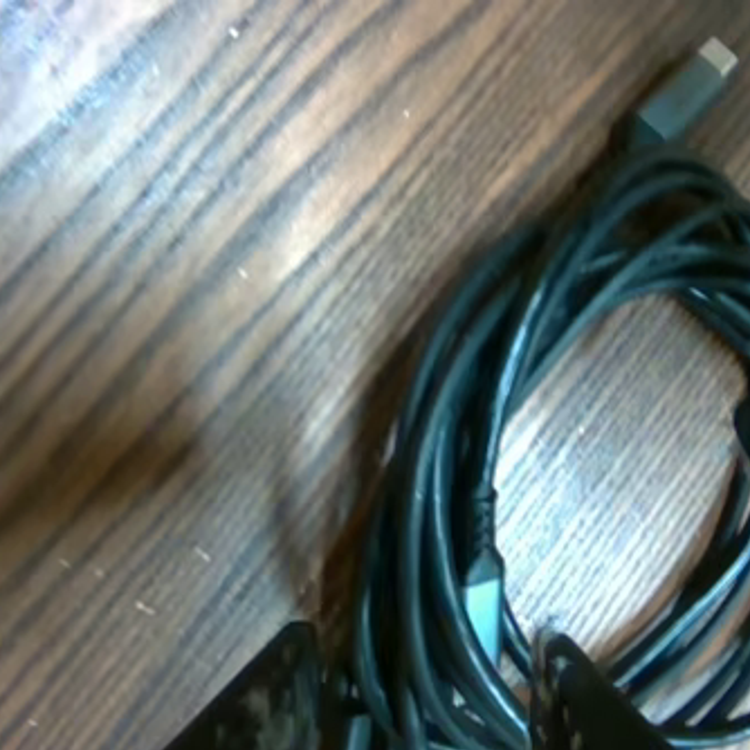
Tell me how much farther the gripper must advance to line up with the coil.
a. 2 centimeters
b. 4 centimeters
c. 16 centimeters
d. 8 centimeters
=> b.
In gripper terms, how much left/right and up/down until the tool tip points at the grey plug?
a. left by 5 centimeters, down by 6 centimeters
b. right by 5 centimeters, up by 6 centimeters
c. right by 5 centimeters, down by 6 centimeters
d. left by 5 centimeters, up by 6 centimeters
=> b.
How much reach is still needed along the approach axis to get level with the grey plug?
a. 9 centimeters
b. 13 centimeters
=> a.
